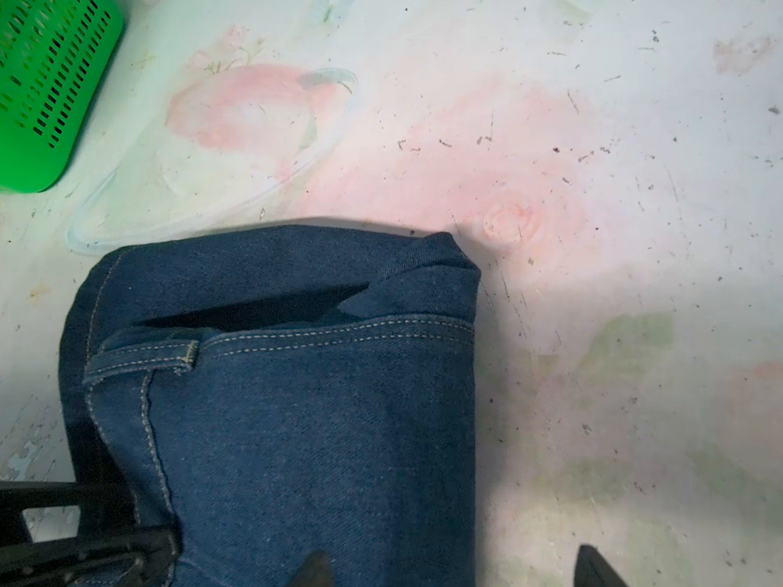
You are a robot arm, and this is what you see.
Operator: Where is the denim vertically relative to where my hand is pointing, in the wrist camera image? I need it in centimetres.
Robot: up 0.6
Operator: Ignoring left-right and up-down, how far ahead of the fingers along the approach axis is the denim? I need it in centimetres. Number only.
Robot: 8.3
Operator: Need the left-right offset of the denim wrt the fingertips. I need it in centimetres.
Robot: left 7.7
